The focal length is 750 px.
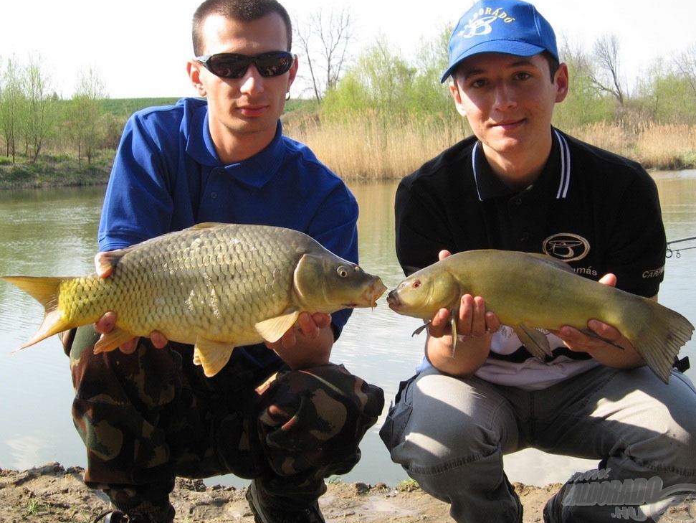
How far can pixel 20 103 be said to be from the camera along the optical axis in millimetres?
24397

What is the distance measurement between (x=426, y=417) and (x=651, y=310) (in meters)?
0.50

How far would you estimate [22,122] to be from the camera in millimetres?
23472

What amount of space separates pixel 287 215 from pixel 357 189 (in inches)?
318

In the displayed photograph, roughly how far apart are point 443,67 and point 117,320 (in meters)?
18.3

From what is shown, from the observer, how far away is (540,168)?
5.75 feet

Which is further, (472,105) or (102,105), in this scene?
(102,105)

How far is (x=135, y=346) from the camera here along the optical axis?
152 centimetres

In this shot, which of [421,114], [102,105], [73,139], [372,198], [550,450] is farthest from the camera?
[102,105]

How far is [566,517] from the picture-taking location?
1527 millimetres

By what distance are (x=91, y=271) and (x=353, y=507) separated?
330cm

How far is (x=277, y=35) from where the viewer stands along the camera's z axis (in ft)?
6.00

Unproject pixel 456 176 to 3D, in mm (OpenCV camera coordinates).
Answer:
(258, -202, 1787)

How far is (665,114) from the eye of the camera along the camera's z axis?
26.6 metres

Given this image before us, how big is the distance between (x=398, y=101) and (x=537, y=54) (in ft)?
59.7

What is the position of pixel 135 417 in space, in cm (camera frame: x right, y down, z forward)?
(-43, 32, 152)

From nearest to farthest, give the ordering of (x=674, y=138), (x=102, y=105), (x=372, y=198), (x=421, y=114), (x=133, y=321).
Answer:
(x=133, y=321)
(x=372, y=198)
(x=674, y=138)
(x=421, y=114)
(x=102, y=105)

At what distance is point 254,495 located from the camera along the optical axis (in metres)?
1.71

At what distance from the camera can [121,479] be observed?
1.51 meters

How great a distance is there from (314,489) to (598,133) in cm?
1296

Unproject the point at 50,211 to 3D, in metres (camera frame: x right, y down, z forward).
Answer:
(-3.87, -0.64, 9.82)

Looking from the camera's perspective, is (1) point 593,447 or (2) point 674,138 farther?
(2) point 674,138

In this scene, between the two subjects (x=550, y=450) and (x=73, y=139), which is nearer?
(x=550, y=450)
